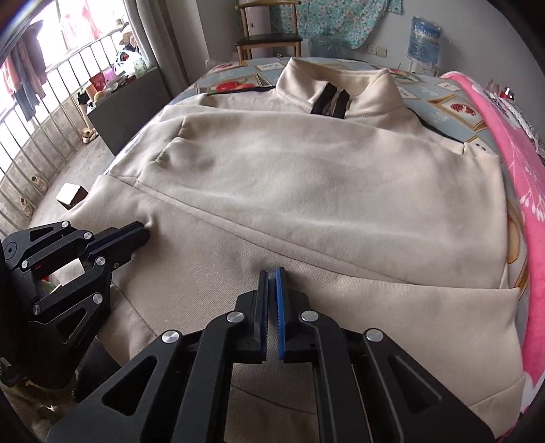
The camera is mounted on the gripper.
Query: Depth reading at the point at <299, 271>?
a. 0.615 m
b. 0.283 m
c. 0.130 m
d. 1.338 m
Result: c. 0.130 m
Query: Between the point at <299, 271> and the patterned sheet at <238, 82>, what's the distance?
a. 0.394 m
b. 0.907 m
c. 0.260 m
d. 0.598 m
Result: a. 0.394 m
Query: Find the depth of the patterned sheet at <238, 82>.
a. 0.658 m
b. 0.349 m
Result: b. 0.349 m
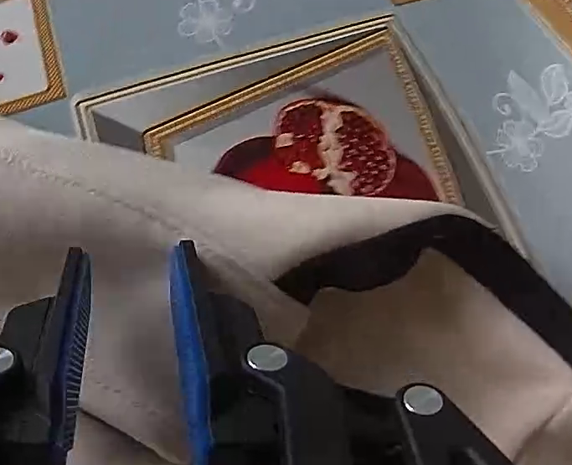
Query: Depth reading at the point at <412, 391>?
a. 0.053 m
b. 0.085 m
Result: b. 0.085 m
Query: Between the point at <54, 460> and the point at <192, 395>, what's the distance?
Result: 0.025 m.
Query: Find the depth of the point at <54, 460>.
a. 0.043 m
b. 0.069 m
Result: b. 0.069 m
